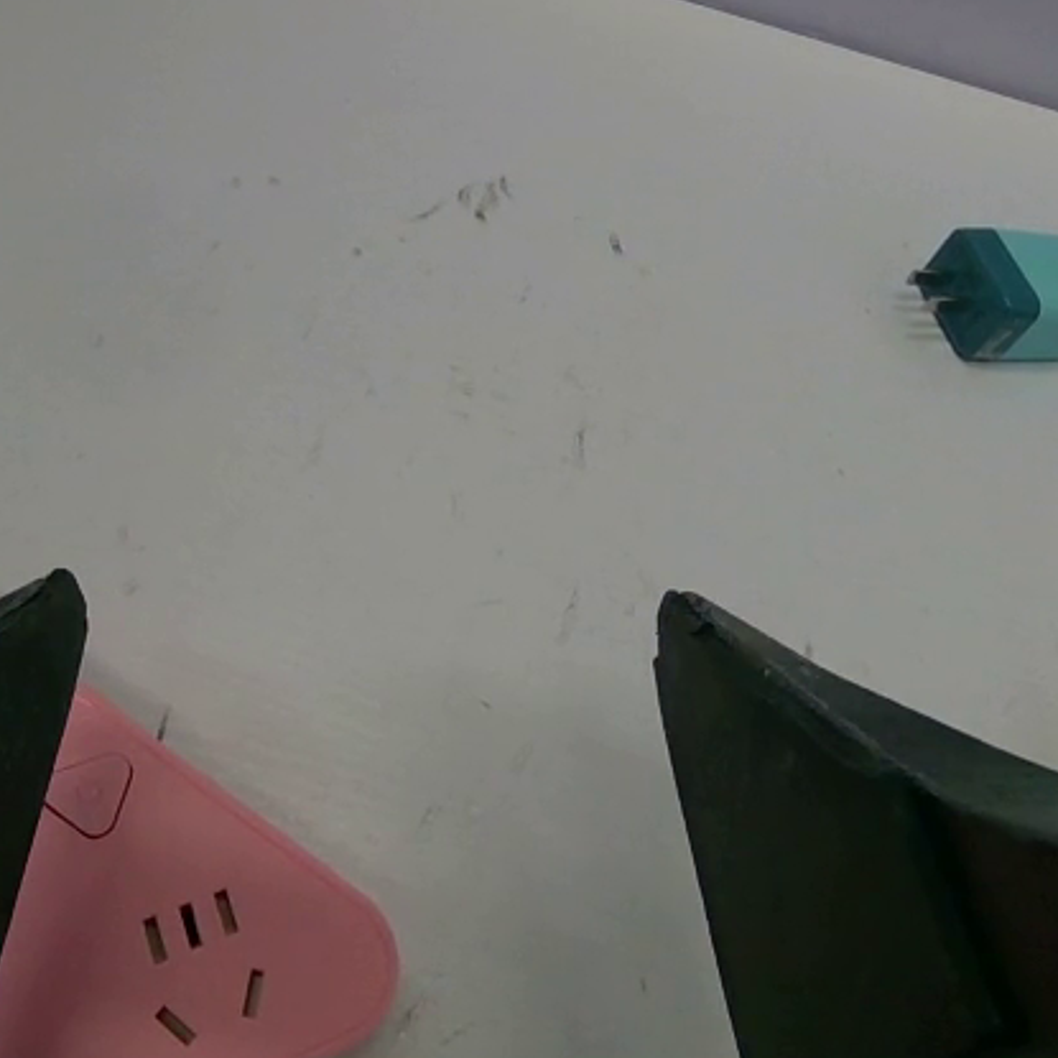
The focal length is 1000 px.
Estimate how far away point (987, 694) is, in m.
0.26
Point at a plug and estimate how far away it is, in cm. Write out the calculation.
Location: (1013, 294)
Opposite edges: (1012, 230), (1012, 360)
Apparent span = 360 - 230 = 130 px
Actual span ≈ 4.4 cm
Distance from the camera = focal length × actual span / apparent span = 1000 × 4.4 / 130 = 33.8 cm
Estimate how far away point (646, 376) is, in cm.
30.9
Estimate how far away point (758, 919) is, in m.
0.11
